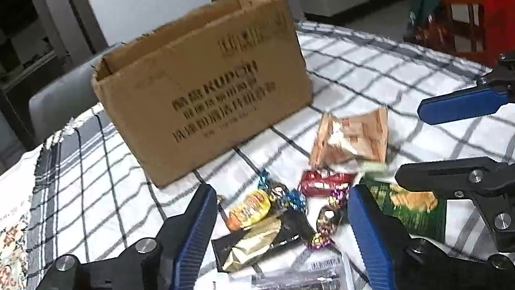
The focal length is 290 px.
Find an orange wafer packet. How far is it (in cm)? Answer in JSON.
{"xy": [351, 137], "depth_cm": 27.3}
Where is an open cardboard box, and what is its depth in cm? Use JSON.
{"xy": [205, 83], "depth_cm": 30.3}
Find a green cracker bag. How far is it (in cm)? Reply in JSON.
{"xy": [413, 206], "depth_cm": 21.7}
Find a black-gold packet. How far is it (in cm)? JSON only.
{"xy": [257, 241], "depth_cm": 23.0}
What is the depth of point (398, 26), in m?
2.339
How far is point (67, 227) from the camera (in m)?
0.306
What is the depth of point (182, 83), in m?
0.289
